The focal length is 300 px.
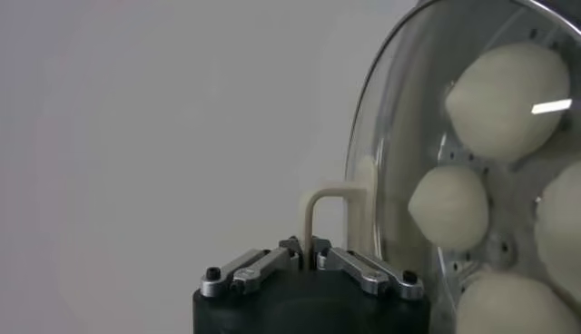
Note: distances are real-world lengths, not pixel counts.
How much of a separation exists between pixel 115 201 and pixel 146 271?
141 mm

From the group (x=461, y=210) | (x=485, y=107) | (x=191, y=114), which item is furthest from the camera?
(x=191, y=114)

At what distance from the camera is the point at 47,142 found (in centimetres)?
51.6

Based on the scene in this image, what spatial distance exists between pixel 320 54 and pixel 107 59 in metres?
0.362

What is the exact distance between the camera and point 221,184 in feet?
1.783

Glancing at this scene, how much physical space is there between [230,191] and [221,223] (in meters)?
0.061

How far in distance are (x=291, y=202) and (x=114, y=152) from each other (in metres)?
0.326

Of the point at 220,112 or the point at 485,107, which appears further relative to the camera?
the point at 220,112

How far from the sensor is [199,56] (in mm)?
506

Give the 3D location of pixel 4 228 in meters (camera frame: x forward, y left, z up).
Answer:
(0.527, 0.511, -0.106)

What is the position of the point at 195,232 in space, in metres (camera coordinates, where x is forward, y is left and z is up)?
(0.545, 0.176, -0.118)

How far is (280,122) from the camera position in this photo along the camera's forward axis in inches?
21.06

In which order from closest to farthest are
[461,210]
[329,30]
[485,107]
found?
[485,107]
[461,210]
[329,30]

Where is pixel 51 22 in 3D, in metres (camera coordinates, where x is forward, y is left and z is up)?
(0.492, 0.400, 0.243)

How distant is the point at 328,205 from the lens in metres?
0.543

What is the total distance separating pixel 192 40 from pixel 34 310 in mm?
561

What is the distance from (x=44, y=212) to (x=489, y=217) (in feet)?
2.195

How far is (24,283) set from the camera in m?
0.534

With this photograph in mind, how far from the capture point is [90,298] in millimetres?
545

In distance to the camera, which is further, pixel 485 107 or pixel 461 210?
pixel 461 210

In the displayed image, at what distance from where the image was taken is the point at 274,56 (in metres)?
0.501

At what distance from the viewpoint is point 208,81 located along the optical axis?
519mm
